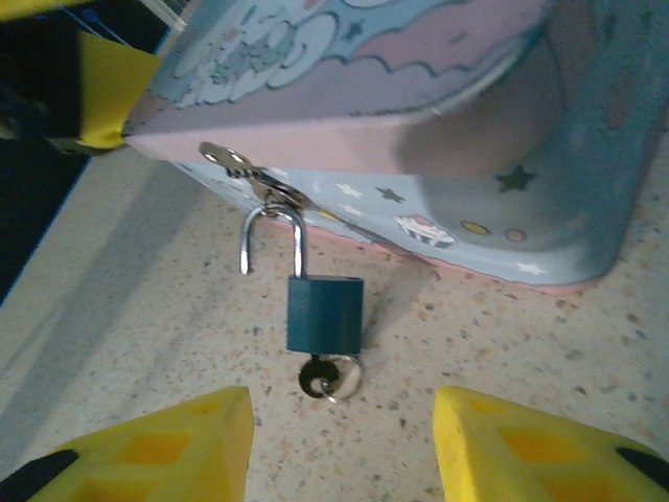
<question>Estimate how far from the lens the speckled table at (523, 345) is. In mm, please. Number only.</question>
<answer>106</answer>
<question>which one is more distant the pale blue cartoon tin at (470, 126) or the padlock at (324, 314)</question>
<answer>padlock</answer>
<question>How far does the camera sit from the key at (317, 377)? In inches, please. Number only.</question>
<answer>5</answer>
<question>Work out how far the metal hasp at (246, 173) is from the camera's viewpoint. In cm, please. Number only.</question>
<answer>12</answer>
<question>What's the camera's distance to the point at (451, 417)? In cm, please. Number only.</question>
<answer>8</answer>
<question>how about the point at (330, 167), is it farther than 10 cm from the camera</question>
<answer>No.</answer>
